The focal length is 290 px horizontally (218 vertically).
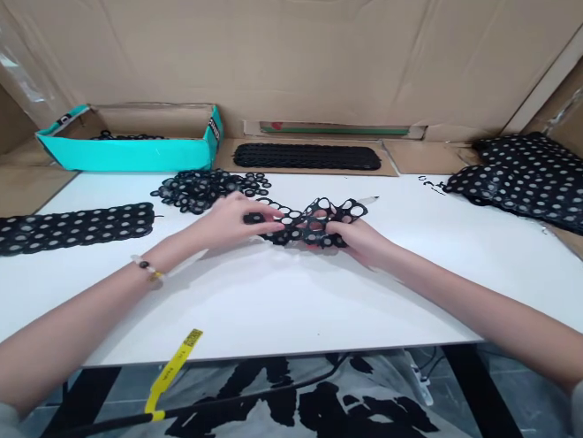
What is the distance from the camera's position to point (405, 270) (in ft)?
1.145

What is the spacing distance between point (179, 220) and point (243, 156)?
0.238m

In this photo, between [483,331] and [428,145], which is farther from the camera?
[428,145]

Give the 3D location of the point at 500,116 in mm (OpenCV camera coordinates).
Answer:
(519, -339, 660)

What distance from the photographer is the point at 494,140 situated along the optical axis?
66.1 cm

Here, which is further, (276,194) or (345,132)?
(345,132)

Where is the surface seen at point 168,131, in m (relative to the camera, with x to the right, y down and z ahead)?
(-0.294, -0.280, 0.671)

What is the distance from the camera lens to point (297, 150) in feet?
2.073

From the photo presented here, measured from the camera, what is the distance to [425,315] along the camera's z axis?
0.356 metres

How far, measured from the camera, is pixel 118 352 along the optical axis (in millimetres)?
318

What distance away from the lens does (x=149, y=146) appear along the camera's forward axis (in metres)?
0.505

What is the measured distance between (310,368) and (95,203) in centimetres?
47.1

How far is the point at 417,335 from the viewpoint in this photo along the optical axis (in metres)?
0.341

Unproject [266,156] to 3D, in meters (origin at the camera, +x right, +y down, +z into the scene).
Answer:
(-0.054, -0.183, 0.607)

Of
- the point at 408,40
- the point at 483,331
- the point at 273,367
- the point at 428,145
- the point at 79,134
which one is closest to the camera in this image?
the point at 483,331

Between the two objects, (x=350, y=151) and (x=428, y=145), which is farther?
(x=428, y=145)

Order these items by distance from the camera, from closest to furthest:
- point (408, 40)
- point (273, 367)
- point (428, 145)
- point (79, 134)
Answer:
point (273, 367) < point (408, 40) < point (79, 134) < point (428, 145)

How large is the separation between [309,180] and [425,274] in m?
0.326

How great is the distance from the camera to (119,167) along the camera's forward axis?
0.548 metres

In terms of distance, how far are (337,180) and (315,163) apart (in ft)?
0.245

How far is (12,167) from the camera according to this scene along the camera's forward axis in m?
0.564

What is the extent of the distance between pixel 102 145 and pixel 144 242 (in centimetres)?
25.7

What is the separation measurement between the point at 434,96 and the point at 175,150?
1.927 ft
